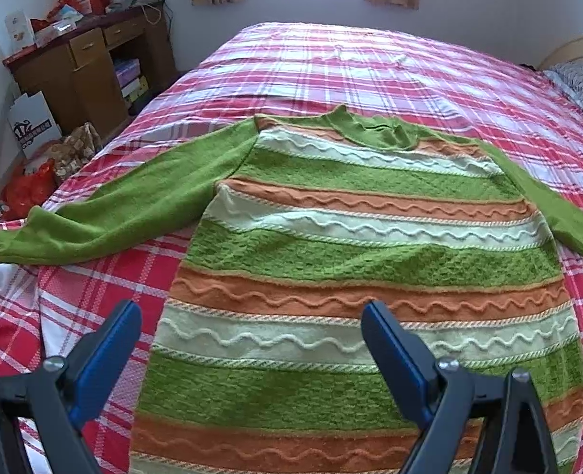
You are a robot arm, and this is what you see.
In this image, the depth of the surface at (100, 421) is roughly 164mm.
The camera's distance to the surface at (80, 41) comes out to 956mm.
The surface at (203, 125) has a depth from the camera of 387mm.
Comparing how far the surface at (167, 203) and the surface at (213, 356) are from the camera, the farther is the surface at (167, 203).
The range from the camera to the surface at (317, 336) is 204mm.
